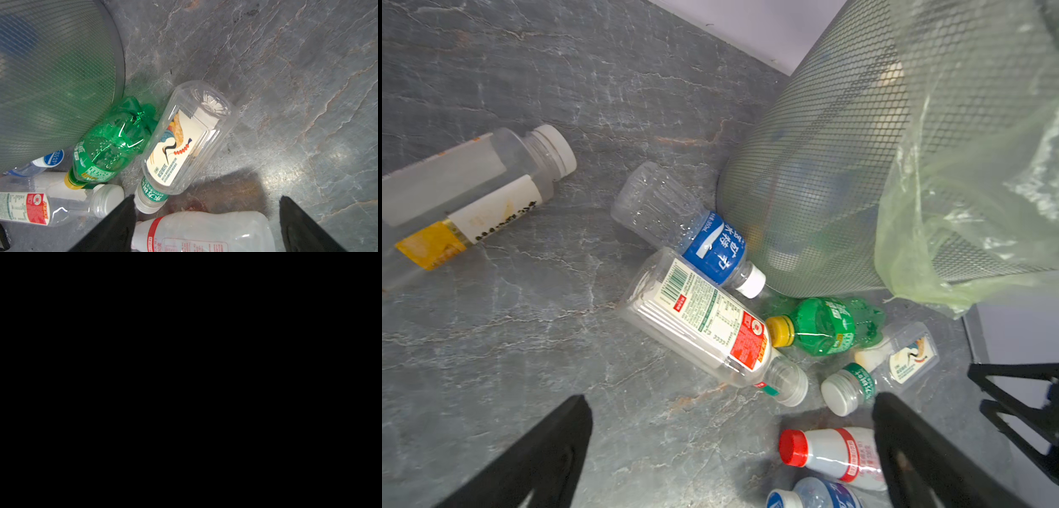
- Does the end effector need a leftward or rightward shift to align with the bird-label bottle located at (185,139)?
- To reach the bird-label bottle located at (185,139), the hand has to go left.
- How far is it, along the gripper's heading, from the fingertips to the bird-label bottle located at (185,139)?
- Looking down the gripper's axis, the fingertips are behind the bird-label bottle located at (185,139) by 5.5 cm.
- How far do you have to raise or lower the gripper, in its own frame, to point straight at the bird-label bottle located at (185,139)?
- Seen from the wrist camera, the bird-label bottle located at (185,139) sits off the gripper axis vertically, at 0.5 cm up.
